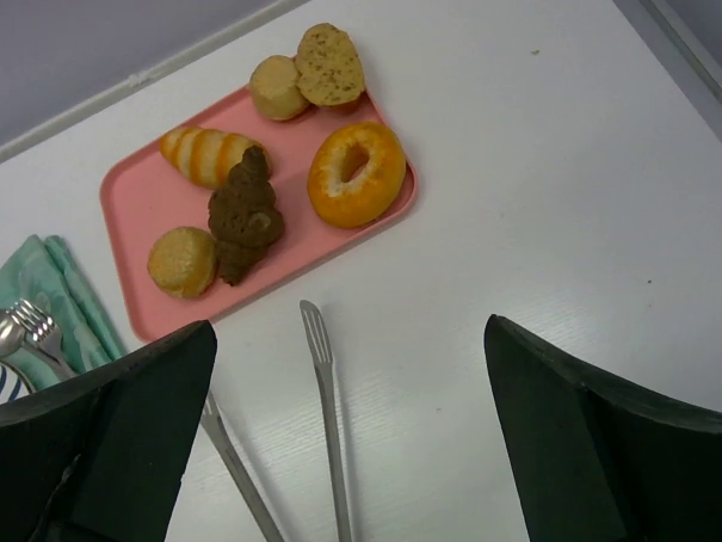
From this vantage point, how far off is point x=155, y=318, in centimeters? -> 45.0 centimeters.
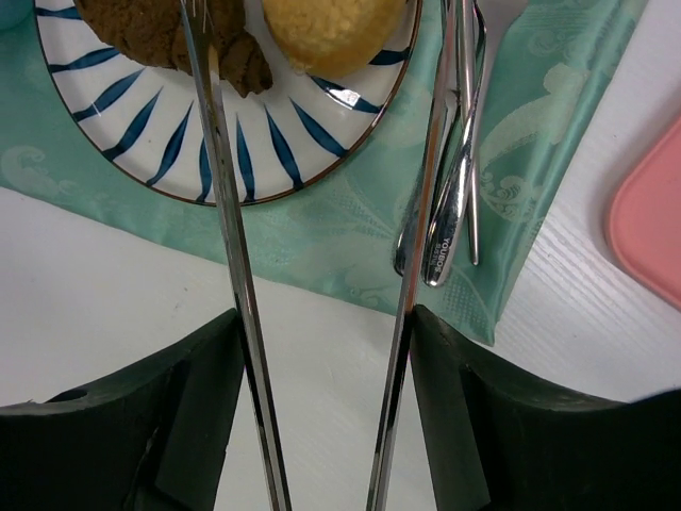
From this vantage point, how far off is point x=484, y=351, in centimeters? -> 9.8 centimeters.
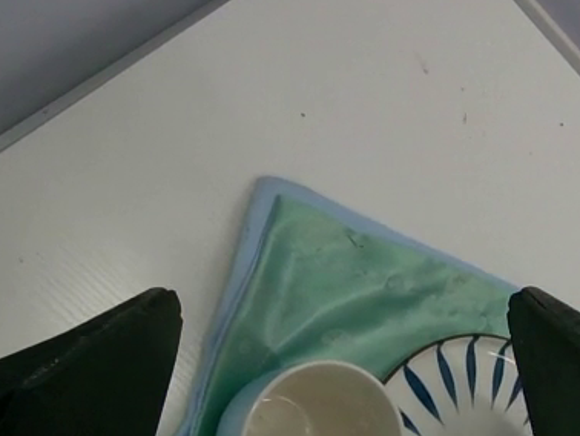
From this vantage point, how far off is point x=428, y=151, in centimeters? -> 44.9 centimeters.
